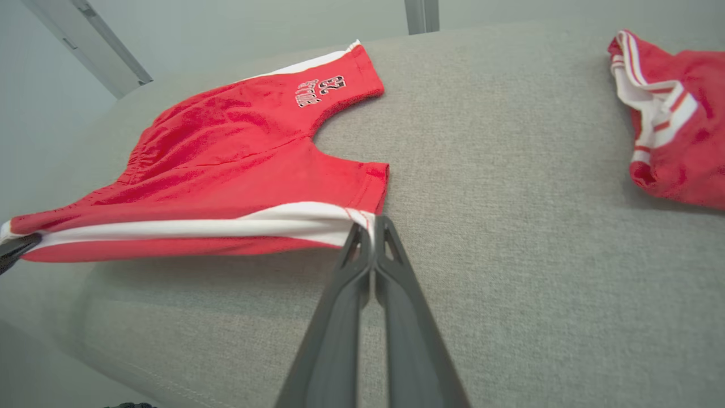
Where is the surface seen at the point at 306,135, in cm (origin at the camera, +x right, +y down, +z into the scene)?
(-5.5, -6.8, 28.3)

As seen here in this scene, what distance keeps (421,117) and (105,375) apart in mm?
362

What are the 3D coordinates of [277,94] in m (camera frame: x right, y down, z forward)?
(-0.104, -0.134, 0.349)

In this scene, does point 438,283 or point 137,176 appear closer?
point 438,283

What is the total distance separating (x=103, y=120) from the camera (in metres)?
0.52

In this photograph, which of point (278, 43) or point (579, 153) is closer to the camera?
point (579, 153)

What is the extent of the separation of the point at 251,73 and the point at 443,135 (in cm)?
34.4

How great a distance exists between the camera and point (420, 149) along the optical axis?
24.5 cm

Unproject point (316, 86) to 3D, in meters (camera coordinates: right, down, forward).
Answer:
(-0.053, -0.140, 0.339)

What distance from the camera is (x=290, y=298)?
20.4 centimetres

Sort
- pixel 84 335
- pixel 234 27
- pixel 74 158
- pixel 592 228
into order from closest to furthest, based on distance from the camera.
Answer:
pixel 592 228 → pixel 84 335 → pixel 74 158 → pixel 234 27

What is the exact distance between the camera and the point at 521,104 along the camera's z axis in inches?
9.79

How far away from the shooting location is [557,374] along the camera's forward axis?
0.471 feet

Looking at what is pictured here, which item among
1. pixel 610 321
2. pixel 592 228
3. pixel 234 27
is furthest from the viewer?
pixel 234 27

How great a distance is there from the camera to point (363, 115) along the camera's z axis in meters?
0.29

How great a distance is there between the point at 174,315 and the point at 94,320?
104 mm

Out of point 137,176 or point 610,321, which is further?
point 137,176

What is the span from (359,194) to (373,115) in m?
0.11

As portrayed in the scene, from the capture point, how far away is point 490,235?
0.621 feet

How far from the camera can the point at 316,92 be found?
0.33 metres

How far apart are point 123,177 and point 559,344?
1.332 feet

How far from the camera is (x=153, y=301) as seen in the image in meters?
0.24

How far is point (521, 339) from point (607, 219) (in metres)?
0.10
